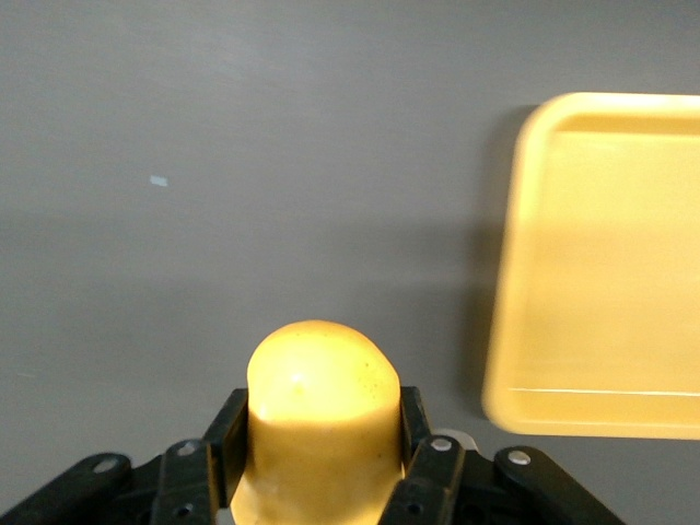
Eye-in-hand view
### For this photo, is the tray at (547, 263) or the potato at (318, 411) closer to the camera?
the potato

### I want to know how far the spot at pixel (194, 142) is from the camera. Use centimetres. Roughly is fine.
~31 centimetres

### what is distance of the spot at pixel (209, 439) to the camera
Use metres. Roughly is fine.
~0.12 metres

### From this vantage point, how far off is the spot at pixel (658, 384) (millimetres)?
~358 millimetres

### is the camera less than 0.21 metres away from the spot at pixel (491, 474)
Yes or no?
yes

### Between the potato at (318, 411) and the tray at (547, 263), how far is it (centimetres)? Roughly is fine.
~26 centimetres

